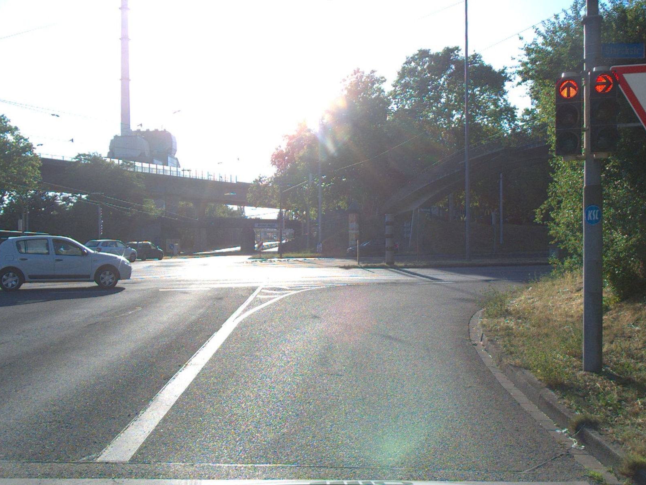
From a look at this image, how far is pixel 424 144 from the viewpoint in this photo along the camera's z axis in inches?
2906

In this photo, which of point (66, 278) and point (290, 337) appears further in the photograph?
point (66, 278)

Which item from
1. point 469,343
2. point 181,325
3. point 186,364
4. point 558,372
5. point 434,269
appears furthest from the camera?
point 434,269

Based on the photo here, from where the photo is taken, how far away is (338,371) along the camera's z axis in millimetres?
7604

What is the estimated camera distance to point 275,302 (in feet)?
50.9

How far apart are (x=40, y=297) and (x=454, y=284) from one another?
1257 cm

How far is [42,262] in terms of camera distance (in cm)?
1871

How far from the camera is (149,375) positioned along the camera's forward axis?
732 centimetres

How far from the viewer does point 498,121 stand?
2935 inches

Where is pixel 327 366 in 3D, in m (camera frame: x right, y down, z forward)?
(0.05, 1.41, 7.79)

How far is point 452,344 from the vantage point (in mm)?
9623

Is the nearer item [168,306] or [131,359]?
[131,359]

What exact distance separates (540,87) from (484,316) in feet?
14.0

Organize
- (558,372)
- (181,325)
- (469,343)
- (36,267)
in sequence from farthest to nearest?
(36,267)
(181,325)
(469,343)
(558,372)

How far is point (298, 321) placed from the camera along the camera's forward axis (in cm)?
1209

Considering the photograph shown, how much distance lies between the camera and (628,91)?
6.82 metres

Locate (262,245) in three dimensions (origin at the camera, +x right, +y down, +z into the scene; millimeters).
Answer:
(-5312, 282, 57413)

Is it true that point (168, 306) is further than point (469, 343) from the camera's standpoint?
Yes

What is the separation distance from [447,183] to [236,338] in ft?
165

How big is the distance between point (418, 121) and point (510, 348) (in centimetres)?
6632

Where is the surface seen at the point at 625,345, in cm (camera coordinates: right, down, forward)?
(368, 120, 792)

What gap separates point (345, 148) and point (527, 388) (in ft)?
231

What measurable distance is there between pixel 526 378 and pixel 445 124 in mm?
68252
